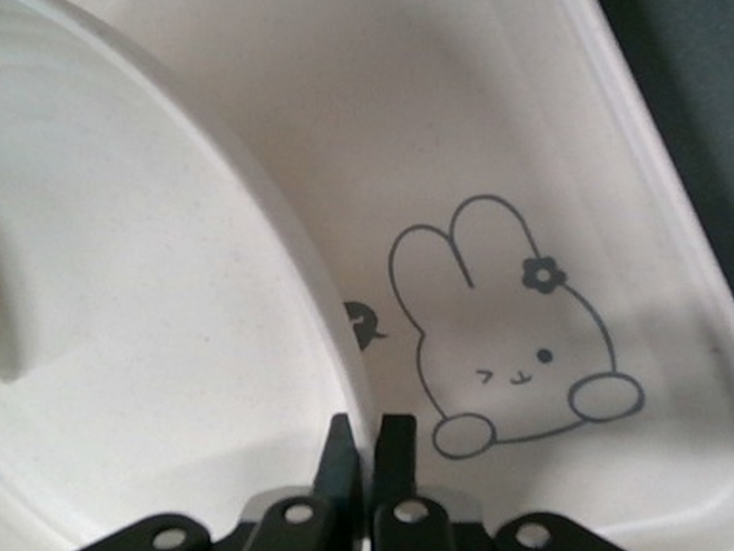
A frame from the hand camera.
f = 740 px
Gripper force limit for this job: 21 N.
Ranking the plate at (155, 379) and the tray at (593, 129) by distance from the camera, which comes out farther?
The plate
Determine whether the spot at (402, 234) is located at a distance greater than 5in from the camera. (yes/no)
Yes
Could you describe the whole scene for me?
A pale, rounded dish fills the left side, overlapping a pale tray-like item with a raised edge and a line drawing of a winking rabbit. Black gripper fingers reach in from the bottom, on either side of the dish's rim. A dark surface shows in the upper right corner.
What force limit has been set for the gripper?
21 N
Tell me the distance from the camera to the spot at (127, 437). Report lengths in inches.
8.2in
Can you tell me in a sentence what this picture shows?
A black gripper is at the rim of a round, pale dish that sits over a pale tray-like surface with a cartoon bunny drawn on it.
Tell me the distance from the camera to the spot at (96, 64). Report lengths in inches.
6.3in
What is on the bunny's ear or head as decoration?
A small dark flower
